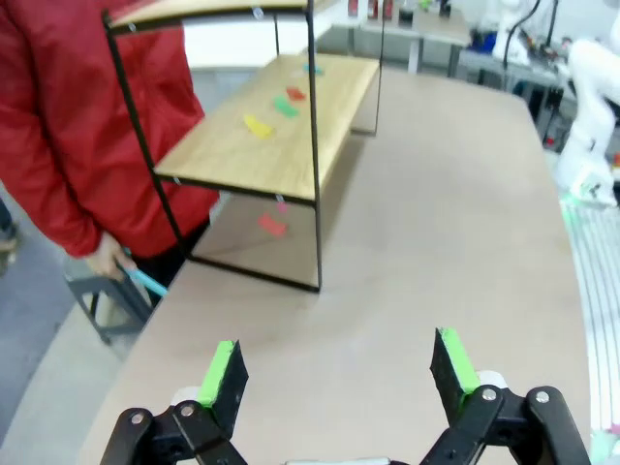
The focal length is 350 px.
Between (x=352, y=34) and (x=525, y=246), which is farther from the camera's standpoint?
(x=352, y=34)

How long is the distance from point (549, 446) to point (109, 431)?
435 mm

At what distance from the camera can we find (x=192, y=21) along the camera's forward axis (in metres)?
0.231

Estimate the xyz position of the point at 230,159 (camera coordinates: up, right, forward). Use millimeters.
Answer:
(89, -95, 381)

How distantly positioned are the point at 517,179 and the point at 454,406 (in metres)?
0.642

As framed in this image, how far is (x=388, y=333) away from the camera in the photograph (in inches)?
16.23

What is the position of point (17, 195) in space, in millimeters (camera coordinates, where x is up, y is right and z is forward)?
(71, -486, 426)

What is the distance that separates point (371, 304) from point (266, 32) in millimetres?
1305

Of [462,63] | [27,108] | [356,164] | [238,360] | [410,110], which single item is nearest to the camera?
[238,360]

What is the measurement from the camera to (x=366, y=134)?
70.9 cm

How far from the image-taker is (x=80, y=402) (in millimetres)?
1116

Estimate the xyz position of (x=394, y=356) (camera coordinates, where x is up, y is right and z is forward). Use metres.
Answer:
(-0.138, 0.095, 0.392)

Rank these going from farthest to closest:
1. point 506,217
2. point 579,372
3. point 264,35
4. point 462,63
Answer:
point 462,63 → point 264,35 → point 506,217 → point 579,372

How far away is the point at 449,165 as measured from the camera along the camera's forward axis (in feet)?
2.083

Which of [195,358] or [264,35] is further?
[264,35]

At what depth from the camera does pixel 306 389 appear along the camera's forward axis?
1.206 feet

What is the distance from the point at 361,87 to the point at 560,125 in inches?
93.18

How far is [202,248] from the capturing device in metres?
0.513

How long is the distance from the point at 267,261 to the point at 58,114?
0.410 metres

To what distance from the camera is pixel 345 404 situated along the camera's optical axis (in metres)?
0.355

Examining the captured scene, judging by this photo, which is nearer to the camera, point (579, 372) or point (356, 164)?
point (579, 372)

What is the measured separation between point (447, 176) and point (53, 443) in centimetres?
167.7

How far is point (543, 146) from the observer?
84.62 inches
